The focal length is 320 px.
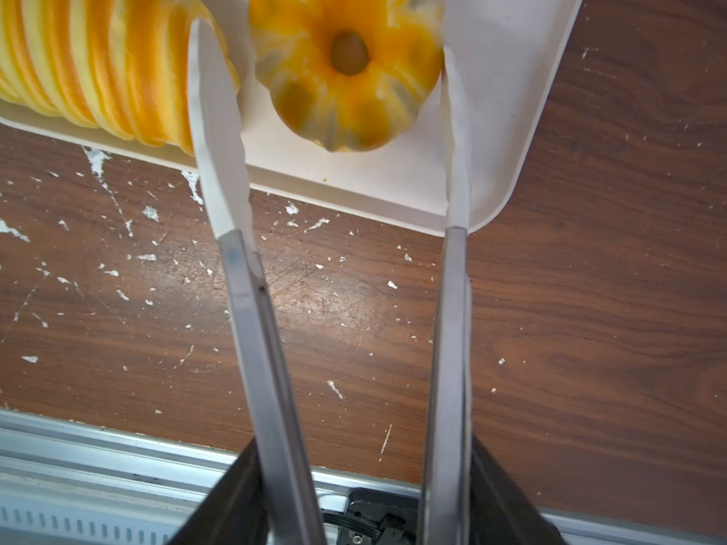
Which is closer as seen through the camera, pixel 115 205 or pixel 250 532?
pixel 250 532

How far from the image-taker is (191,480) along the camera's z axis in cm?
25.2

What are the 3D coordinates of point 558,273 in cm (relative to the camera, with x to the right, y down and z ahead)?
(13.8, 0.1, 23.4)

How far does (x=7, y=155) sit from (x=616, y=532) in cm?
55.4

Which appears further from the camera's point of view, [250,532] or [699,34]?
[699,34]

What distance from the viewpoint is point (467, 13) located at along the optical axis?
18.7 cm

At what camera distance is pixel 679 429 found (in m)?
0.276

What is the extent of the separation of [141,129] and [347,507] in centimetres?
29.2

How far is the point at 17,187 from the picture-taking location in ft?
0.643

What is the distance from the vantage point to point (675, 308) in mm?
252

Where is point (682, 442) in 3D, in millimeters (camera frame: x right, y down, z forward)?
(264, 132, 278)

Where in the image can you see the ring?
(346, 70)

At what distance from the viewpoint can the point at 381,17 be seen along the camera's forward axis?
0.149 meters

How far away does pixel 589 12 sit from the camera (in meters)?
0.199

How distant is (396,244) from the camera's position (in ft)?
0.739

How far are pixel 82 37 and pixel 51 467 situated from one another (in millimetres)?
291

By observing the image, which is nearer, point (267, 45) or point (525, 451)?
point (267, 45)

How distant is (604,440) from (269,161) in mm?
327
